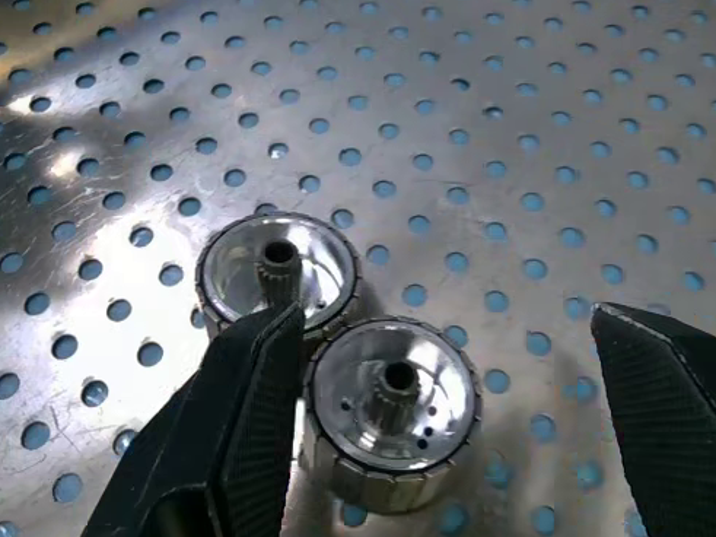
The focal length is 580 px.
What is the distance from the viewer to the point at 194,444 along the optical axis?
66 mm

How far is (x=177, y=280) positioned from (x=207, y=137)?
0.152 feet

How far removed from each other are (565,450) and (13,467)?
120mm

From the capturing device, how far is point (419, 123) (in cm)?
17.1

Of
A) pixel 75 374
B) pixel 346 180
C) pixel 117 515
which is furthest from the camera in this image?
pixel 346 180

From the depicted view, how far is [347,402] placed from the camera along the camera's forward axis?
11.1cm

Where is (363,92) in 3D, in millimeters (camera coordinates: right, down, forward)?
(2, -54, 176)

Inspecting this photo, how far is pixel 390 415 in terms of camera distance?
10.5 cm

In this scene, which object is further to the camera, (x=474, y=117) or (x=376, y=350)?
(x=474, y=117)

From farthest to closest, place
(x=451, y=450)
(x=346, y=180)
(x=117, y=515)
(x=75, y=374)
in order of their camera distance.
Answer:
(x=346, y=180), (x=75, y=374), (x=451, y=450), (x=117, y=515)

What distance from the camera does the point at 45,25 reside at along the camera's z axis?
19.0cm

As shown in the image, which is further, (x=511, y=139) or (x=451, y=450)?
(x=511, y=139)

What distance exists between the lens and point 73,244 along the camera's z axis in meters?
0.153

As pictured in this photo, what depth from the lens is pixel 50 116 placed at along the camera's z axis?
0.173m

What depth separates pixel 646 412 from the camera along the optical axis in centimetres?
8.3

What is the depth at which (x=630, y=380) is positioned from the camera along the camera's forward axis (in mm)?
90

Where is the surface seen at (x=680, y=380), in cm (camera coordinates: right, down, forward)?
(4.2, 1.5, 7.3)

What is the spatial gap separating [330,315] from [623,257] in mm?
82

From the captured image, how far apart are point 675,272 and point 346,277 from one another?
3.52 inches

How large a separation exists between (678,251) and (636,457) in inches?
3.31

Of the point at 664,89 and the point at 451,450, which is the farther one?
the point at 664,89

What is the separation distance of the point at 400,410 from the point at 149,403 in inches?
2.45

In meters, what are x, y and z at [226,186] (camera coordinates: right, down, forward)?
(-0.036, -0.023, 0.161)
